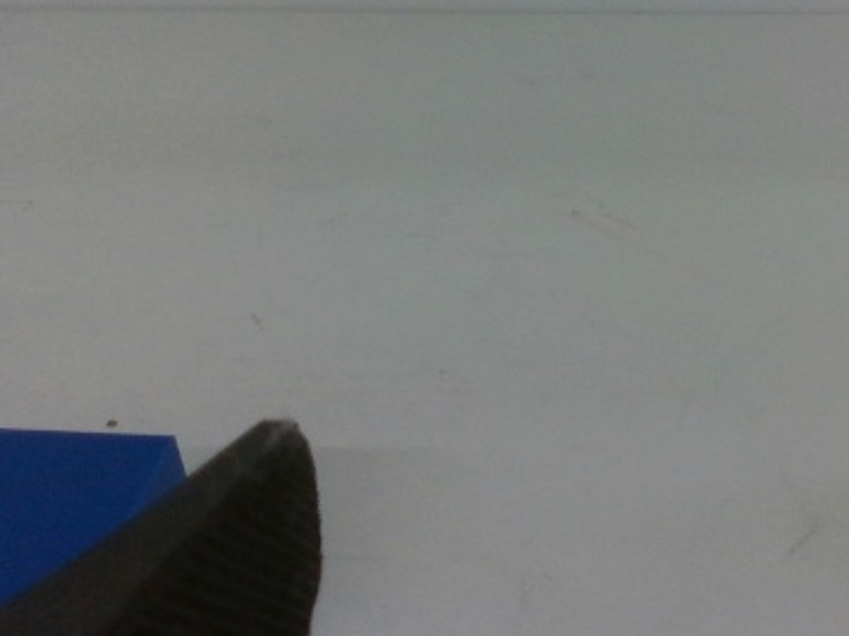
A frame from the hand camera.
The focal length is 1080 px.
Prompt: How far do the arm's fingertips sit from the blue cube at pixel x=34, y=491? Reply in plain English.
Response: Distance from the fingertips to the blue cube at pixel x=34, y=491: 18.6 centimeters.

